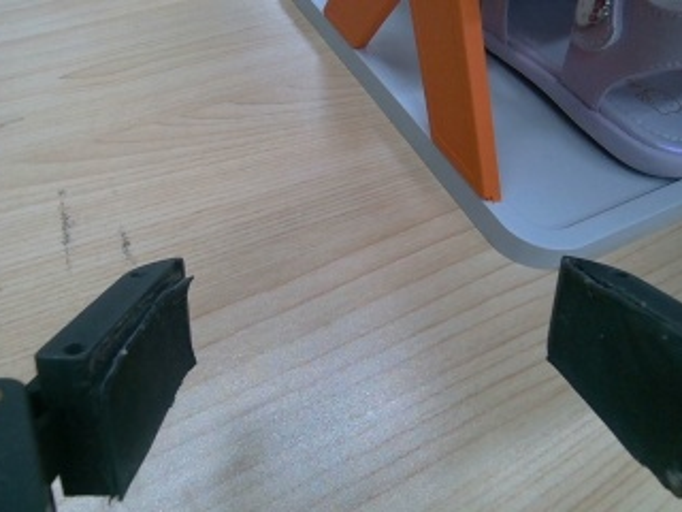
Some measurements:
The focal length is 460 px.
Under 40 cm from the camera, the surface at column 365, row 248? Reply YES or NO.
YES
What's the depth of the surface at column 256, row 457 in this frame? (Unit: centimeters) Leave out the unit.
13.3
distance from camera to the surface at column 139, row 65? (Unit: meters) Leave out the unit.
0.233
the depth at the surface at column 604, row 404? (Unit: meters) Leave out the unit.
0.087
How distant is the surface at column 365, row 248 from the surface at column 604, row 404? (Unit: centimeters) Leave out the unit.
10.2
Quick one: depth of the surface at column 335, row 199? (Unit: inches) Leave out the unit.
7.4
